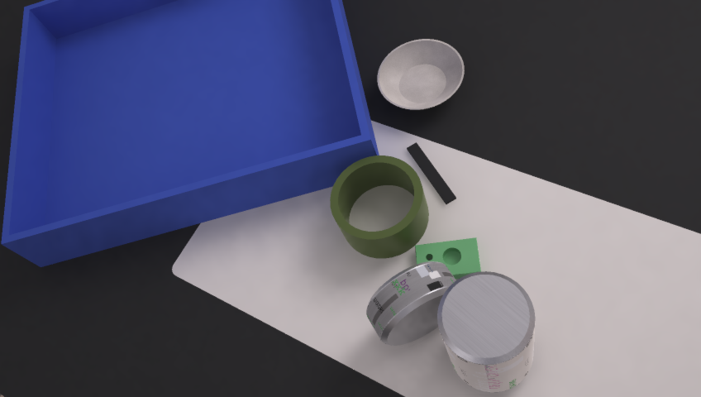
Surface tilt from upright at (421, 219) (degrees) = 0°
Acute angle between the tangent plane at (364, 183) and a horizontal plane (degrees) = 90°
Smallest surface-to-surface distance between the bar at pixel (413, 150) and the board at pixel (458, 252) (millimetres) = 45 mm
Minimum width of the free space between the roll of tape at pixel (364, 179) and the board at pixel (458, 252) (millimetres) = 4 mm
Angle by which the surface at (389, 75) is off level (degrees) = 41°
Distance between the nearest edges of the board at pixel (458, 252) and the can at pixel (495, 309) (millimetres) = 36 mm
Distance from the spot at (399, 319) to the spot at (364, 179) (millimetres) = 181 mm
